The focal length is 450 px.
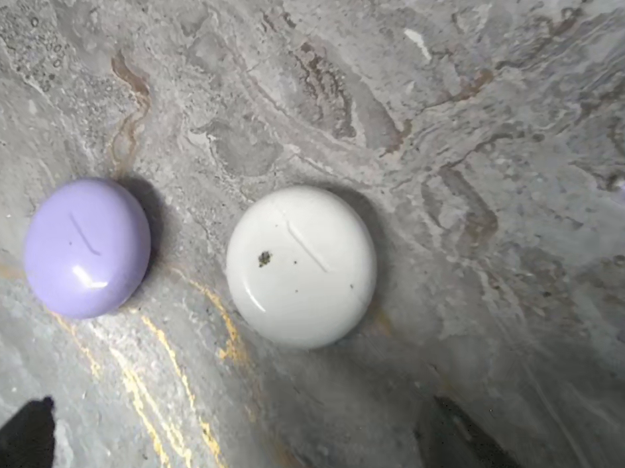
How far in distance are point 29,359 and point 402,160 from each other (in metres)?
0.161

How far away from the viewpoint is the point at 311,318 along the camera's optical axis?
141 mm

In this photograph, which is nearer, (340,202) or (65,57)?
(340,202)

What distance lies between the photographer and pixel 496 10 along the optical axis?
169 mm

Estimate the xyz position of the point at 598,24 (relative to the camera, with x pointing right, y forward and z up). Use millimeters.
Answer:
(97, 165, 69)

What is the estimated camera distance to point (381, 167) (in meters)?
0.166

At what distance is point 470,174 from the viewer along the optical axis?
0.536 ft

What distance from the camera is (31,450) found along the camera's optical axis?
8.3cm

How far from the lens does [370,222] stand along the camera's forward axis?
0.164 m

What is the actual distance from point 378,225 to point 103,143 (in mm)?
117

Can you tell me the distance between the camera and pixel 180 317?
165 millimetres

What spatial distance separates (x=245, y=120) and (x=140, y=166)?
0.047 metres

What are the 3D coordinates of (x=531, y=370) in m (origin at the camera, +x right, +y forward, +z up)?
(0.065, 0.156, -0.037)

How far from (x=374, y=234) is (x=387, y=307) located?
0.076ft

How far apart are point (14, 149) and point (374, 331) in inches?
6.58

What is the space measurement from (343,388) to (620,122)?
0.402 feet

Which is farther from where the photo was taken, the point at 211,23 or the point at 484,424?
the point at 211,23

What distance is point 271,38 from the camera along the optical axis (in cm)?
17.5

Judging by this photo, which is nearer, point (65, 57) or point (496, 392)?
point (496, 392)

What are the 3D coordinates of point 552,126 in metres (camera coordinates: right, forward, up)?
(0.079, 0.163, 0.036)

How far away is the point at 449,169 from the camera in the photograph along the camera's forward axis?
0.164 metres
